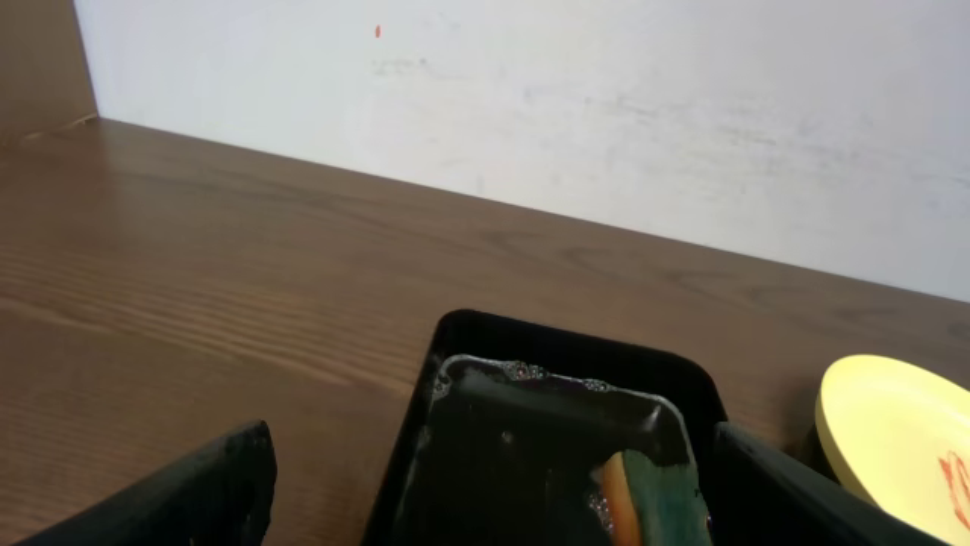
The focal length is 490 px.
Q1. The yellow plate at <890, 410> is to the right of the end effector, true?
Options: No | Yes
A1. Yes

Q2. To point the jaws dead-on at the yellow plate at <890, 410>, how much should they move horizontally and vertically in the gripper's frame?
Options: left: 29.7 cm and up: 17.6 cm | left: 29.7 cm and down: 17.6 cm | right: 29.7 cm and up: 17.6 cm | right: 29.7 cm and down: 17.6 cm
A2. right: 29.7 cm and down: 17.6 cm

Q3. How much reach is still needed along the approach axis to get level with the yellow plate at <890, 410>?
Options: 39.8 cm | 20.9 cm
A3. 20.9 cm

